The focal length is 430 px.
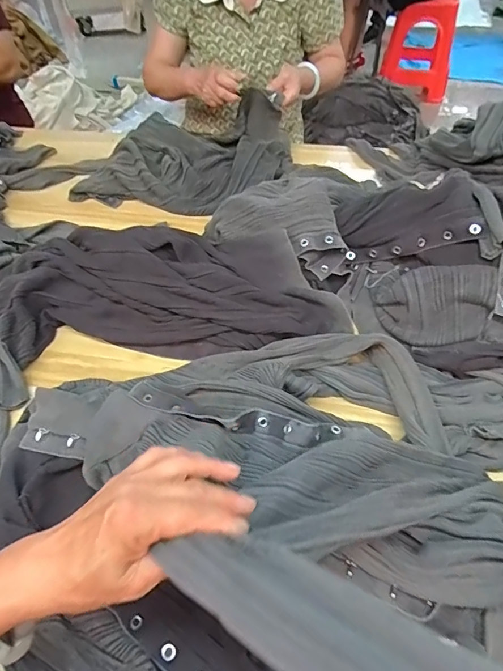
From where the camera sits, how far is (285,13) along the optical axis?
914 millimetres

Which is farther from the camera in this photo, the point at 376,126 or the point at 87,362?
the point at 376,126

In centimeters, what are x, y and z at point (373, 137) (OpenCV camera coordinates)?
(57.6, -93.4, 205.1)

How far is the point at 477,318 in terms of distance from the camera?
0.55 metres

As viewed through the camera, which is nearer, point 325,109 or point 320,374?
point 320,374

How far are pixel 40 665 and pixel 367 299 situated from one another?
543mm

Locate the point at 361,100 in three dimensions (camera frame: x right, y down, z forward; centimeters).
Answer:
(50.7, -108.5, 201.0)

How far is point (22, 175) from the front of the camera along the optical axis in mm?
842

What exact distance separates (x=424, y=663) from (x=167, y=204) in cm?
75.2

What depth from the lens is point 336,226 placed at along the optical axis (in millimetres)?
614

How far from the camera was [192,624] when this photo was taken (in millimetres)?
367

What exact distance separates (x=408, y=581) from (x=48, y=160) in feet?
3.27

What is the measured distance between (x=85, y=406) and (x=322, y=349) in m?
0.29

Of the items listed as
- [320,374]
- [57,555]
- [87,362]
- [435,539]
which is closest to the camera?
[57,555]

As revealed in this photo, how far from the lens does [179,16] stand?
93.2 centimetres

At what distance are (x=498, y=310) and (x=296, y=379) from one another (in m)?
0.27

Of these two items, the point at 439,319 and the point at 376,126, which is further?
the point at 376,126

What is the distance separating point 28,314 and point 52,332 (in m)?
0.04

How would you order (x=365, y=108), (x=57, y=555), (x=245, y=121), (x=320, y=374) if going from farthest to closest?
(x=365, y=108) > (x=245, y=121) > (x=320, y=374) > (x=57, y=555)

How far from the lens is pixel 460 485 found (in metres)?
0.41

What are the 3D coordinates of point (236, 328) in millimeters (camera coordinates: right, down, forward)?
(-20, -9, 566)

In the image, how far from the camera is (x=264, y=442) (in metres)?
0.44

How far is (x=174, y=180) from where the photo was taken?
818mm
